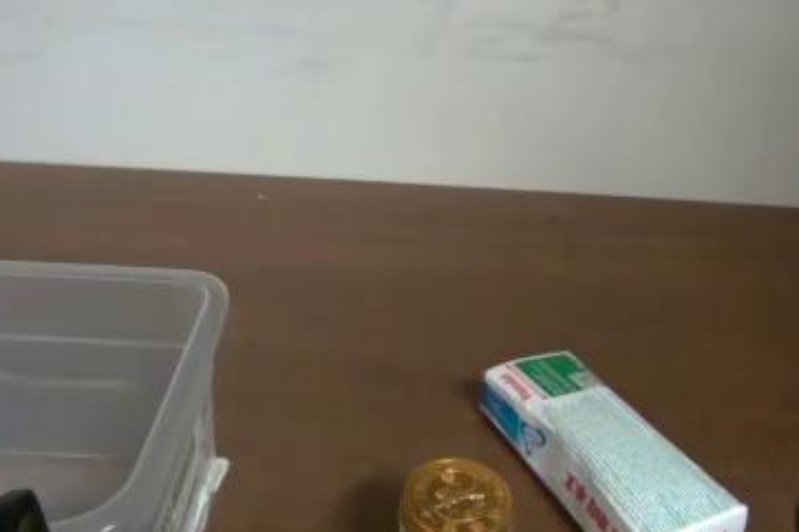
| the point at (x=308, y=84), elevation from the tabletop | 8.3 centimeters. |
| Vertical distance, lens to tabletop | 24.8 centimeters. |
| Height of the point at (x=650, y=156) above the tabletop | 3.9 centimeters. |
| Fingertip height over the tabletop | 17.1 centimeters. |
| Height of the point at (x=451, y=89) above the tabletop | 8.5 centimeters. |
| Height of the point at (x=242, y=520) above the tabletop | 0.0 centimeters. |
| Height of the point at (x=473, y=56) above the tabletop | 11.3 centimeters. |
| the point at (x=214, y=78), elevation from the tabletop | 8.3 centimeters. |
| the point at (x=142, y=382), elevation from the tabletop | 5.0 centimeters. |
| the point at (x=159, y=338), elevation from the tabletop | 7.4 centimeters. |
